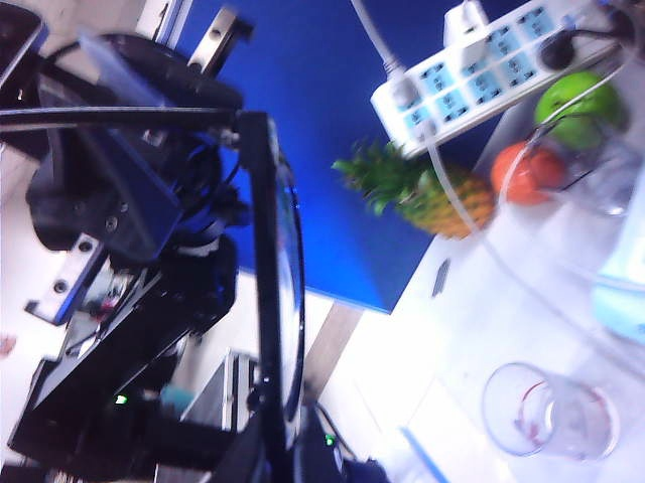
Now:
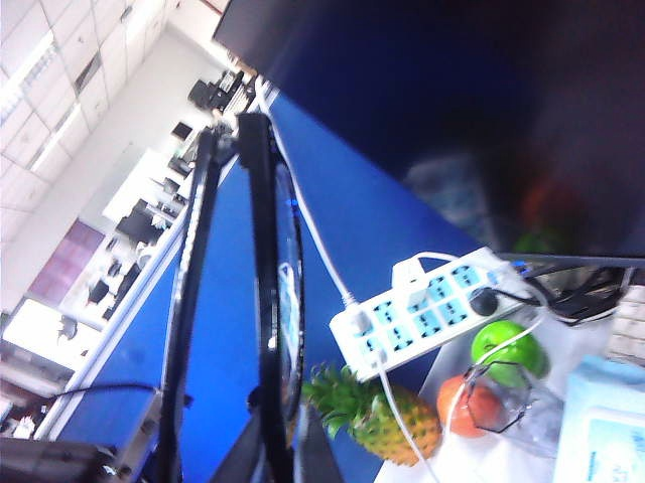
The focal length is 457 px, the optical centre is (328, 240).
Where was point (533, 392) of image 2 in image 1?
[607, 148]
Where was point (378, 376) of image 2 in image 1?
[426, 151]
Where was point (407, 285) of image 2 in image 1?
[463, 37]
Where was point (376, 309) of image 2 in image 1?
[424, 75]
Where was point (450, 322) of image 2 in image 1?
[514, 82]
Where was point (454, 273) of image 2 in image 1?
[522, 20]
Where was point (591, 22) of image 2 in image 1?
out of view
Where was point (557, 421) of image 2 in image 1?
[631, 179]
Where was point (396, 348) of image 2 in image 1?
[447, 118]
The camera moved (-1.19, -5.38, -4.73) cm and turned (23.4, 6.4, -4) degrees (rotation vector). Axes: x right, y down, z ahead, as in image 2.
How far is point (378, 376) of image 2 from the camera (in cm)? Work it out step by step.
Same point in image 1: (426, 151)
Lens distortion: small
Without the rotation = (426, 151) rotated by (-23.4, -6.4, 4) degrees = (373, 346)
Shift in y = 346 − 376 = -30 px
Pixels from centre = 346 − 240 = 106 px
Depth = (focal length × move down − pixels from centre × move ahead) ÷ shift = (457 × (-5.38) − 106 × (-4.73)) ÷ (-30) = (-2458.66 − (-501.38)) ÷ (-30) = -1957.28 ÷ (-30) = 65.2 cm
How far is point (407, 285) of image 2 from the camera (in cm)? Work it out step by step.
Same point in image 1: (463, 37)
Lens distortion: small
Without the rotation = (463, 37) rotated by (-23.4, -6.4, 4) degrees = (406, 245)
Shift in y = 245 − 285 = -40 px
Pixels from centre = 245 − 240 = 5 px
Depth = (focal length × move down − pixels from centre × move ahead) ÷ shift = (457 × (-5.38) − 5 × (-4.73)) ÷ (-40) = (-2458.66 − (-23.65)) ÷ (-40) = -2435.01 ÷ (-40) = 60.9 cm
